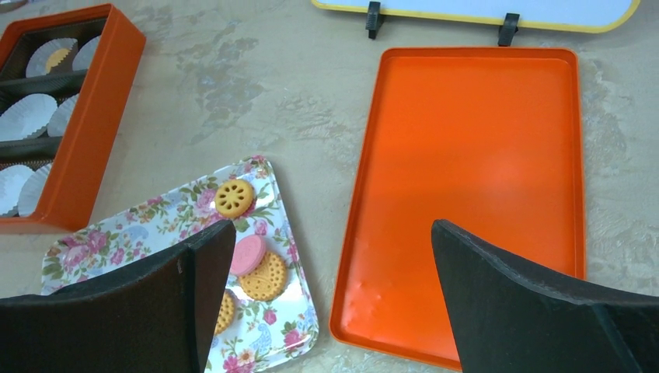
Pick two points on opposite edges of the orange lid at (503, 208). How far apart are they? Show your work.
Physical size ~ 20.7 cm
Endpoints: (355, 179), (585, 224)
Size in pixels = sqrt((585 - 355)**2 + (224 - 179)**2) = 234 px
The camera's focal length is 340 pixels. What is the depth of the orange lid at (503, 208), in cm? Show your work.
Depth = focal length * physical size / size in pixels = 340 * 20.7 / 234 = 30.1 cm
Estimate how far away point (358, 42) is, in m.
0.421
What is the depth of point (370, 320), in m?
0.304
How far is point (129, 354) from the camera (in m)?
0.074
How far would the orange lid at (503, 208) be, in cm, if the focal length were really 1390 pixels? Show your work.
Depth = focal length * physical size / size in pixels = 1390 * 20.7 / 234 = 123.0 cm
